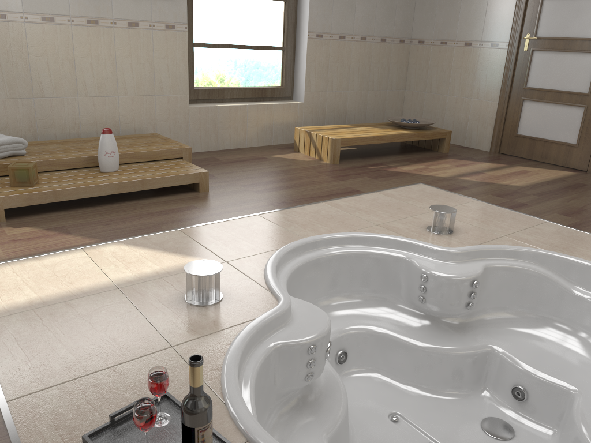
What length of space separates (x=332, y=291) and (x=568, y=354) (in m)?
1.19

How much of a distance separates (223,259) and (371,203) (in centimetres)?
130

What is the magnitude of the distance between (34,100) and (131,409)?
299 cm

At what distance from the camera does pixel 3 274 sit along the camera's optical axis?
2.13 m

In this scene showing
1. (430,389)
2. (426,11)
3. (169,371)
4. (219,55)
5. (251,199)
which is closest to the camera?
(169,371)

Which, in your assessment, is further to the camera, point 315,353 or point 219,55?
point 219,55

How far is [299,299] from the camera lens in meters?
2.15

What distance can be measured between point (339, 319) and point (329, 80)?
3.24 meters

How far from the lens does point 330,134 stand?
14.7ft

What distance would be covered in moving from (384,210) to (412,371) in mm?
1059

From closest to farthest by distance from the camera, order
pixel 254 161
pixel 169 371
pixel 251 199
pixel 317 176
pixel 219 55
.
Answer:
pixel 169 371, pixel 251 199, pixel 317 176, pixel 254 161, pixel 219 55

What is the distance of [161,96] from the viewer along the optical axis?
421cm

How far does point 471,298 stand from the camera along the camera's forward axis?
2.50 meters

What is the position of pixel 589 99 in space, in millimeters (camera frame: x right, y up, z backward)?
(2557, 1062, -4451)

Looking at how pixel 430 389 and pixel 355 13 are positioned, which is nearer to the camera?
pixel 430 389

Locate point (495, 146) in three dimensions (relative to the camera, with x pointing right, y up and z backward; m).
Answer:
(2.03, 0.76, -5.20)

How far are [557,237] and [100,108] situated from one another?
331cm

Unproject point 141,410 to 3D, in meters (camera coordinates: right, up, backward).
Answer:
(-0.35, -0.43, -1.17)

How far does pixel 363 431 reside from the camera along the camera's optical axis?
7.45 ft

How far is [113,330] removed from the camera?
1.77m

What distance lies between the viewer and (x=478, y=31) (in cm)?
514

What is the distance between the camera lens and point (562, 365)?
240 cm
